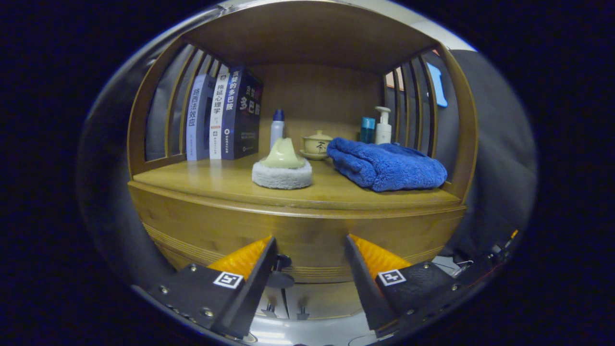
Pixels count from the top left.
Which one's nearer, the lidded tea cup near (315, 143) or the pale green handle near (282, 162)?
pale green handle
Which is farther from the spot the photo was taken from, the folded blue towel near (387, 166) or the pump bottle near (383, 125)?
pump bottle
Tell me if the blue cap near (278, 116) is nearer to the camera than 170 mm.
no
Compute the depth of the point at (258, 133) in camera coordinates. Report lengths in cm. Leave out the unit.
43.4
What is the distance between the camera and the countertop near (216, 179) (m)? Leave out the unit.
0.172
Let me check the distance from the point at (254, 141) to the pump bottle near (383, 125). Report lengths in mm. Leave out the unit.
354
